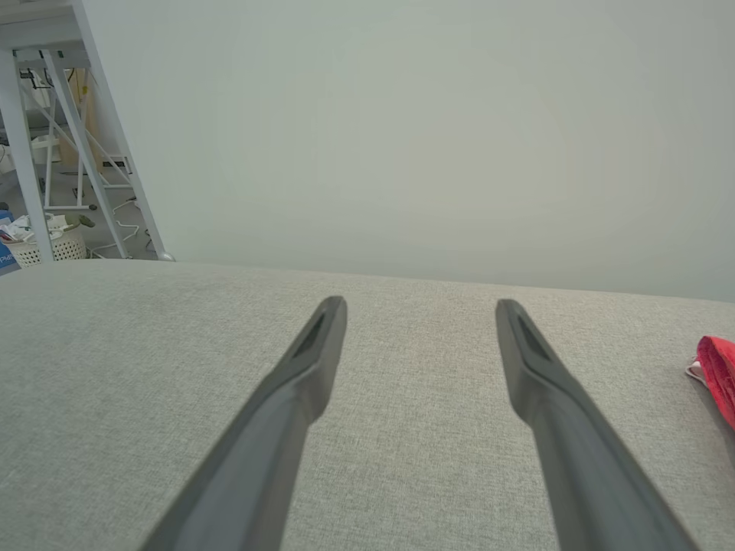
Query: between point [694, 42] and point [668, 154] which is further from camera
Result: Point [668, 154]
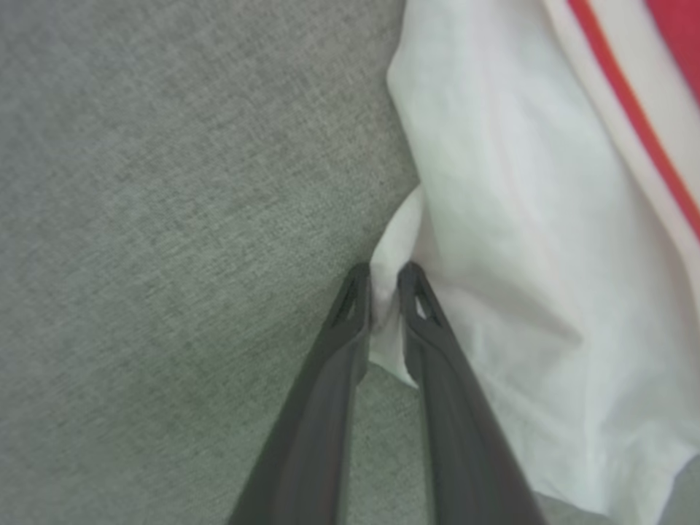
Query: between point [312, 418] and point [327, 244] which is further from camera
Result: Point [327, 244]
